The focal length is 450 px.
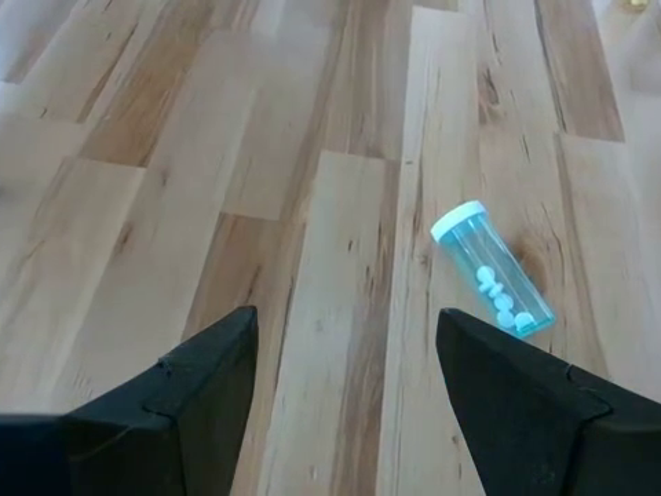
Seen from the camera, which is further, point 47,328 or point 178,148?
point 178,148

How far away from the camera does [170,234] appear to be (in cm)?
21.1

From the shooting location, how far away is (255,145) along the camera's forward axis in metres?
0.242

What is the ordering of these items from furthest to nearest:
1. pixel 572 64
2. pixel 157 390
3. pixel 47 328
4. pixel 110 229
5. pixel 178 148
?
pixel 572 64
pixel 178 148
pixel 110 229
pixel 47 328
pixel 157 390

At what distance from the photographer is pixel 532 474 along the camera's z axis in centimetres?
7.1

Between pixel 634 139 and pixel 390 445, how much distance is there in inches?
9.07

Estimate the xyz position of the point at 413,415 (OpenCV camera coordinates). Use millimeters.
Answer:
(34, 68, 182)

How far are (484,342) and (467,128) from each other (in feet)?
0.663

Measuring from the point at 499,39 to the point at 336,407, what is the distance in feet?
0.864

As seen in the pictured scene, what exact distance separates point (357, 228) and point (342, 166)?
0.128ft

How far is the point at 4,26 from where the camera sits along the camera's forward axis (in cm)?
27.0

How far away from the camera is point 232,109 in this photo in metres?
0.253

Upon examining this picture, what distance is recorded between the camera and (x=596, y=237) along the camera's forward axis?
9.14 inches

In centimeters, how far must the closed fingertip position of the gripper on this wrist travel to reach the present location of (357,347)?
8.7

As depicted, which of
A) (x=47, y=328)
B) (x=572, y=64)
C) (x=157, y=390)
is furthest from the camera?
(x=572, y=64)

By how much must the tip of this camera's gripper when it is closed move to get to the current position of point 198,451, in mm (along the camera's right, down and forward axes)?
(-26, 9, -46)

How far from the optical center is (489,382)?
0.083m

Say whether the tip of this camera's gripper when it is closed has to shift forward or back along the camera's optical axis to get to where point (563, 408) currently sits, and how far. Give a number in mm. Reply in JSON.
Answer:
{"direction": "back", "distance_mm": 46}

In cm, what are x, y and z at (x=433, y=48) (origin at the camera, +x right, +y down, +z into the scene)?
(6.7, -13.0, 29.3)

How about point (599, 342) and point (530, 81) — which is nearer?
point (599, 342)

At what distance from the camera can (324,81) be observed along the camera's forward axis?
0.270 meters

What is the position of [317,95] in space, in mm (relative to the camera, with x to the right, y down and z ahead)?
(-8, -90, 264)

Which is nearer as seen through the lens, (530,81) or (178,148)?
(178,148)

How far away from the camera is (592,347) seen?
203 millimetres

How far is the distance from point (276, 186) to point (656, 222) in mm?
202

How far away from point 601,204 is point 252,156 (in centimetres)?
18.8

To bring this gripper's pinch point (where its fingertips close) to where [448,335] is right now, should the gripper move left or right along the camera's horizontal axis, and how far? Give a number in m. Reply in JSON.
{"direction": "right", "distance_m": 0.020}
